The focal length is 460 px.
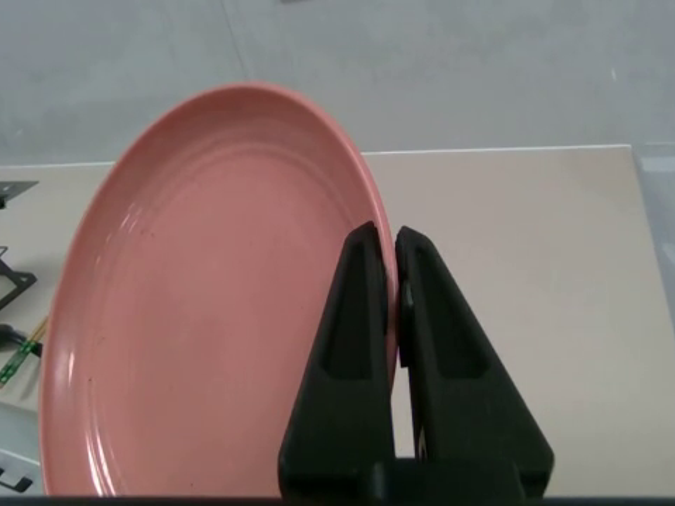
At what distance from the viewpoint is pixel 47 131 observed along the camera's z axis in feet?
3.664

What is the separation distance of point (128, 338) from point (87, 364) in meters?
0.020

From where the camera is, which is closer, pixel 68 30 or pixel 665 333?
pixel 665 333

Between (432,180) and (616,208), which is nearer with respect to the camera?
(616,208)

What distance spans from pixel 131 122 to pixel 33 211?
26.7 cm

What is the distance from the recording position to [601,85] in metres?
0.616

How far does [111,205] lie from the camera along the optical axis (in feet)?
0.683

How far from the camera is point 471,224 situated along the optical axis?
22.97 inches

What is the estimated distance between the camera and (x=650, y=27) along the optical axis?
553mm

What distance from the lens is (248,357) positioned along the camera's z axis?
0.164 metres

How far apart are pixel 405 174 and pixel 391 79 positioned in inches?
6.01

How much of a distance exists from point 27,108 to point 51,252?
49.9 centimetres

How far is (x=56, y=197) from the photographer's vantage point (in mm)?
978

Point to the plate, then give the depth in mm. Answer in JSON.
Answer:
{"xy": [220, 294], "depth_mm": 181}

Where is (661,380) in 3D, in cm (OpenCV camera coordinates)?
(26.0, 10.3, 35.7)

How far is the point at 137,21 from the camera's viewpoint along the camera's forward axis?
2.700ft

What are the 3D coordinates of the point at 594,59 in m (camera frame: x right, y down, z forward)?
(0.342, -0.258, 0.599)

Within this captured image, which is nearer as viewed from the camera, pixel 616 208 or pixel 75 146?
pixel 616 208
